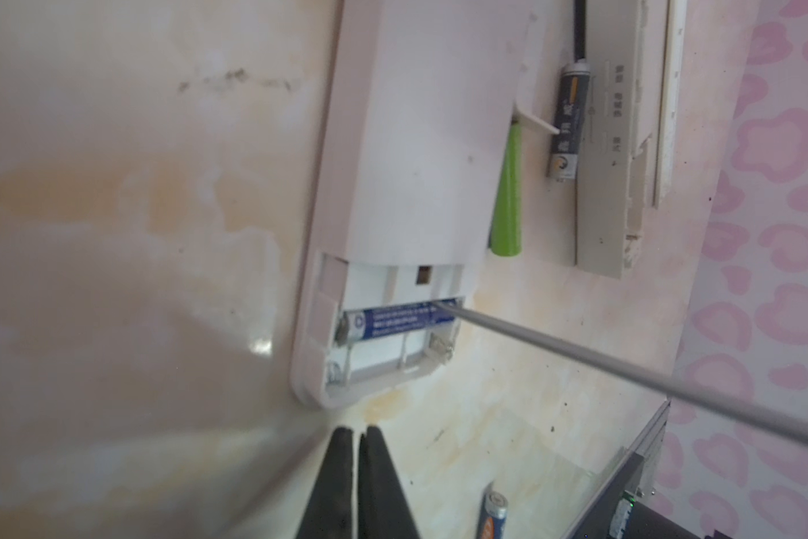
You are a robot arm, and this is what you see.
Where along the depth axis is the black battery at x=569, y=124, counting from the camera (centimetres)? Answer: Approximately 15.4cm
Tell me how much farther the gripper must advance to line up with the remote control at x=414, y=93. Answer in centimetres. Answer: Approximately 2.1cm
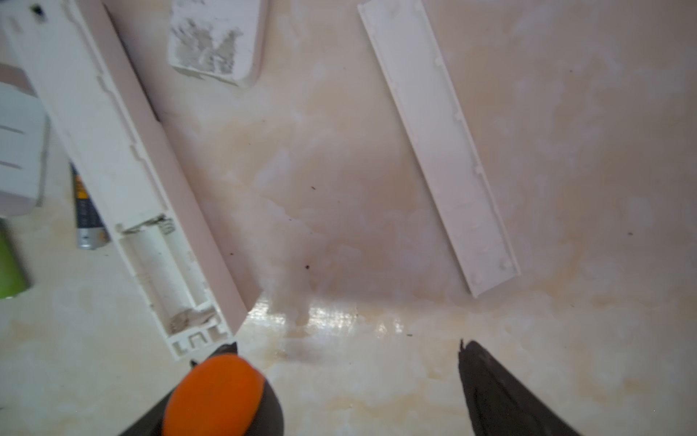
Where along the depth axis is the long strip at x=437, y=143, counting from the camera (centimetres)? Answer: Approximately 12.4cm
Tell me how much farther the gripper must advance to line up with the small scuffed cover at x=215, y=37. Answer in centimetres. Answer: Approximately 6.8cm
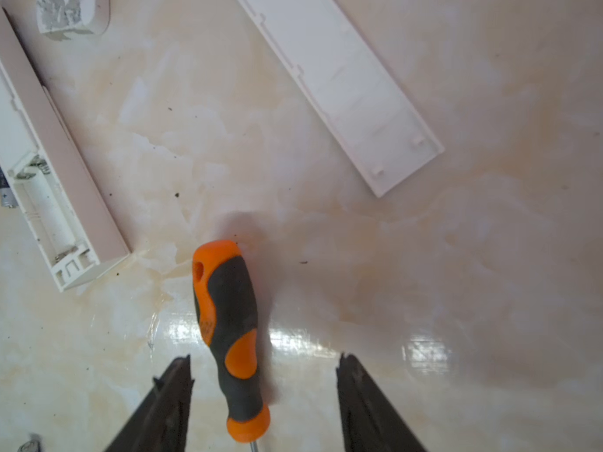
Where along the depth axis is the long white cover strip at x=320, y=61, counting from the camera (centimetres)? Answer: Approximately 12.1cm
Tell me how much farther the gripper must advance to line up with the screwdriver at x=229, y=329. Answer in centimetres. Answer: Approximately 2.2cm
